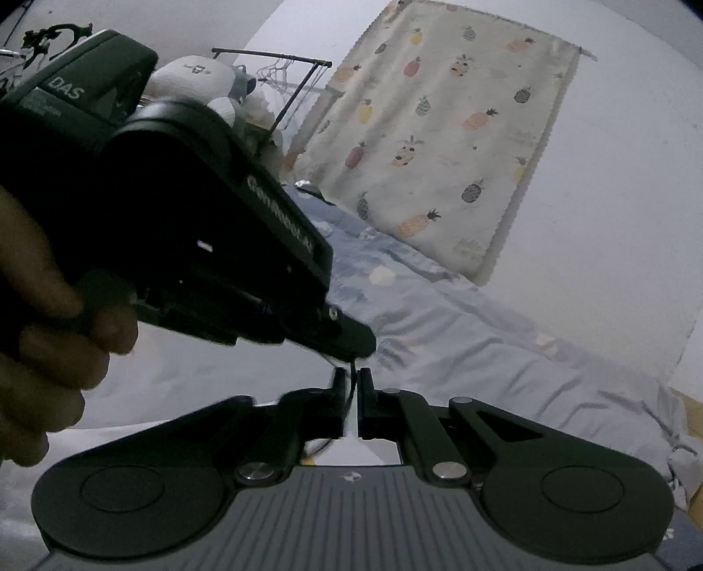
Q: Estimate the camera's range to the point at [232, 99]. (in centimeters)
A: 119.2 cm
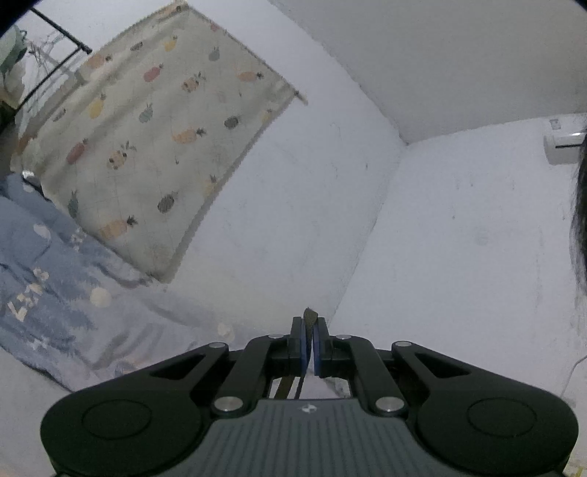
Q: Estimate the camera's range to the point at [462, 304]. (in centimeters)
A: 122.0 cm
